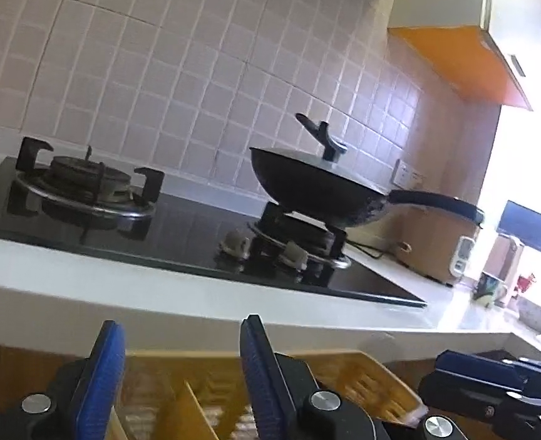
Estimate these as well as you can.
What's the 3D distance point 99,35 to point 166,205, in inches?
Straight line: 15.9 in.
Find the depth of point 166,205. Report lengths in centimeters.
65.7 cm or so.
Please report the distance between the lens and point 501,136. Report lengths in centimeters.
It's roughly 129.9 cm from the lens.
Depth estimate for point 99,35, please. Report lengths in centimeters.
68.8 cm or so.
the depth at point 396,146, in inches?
Estimated at 49.2 in.
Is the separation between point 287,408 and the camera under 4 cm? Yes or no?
no
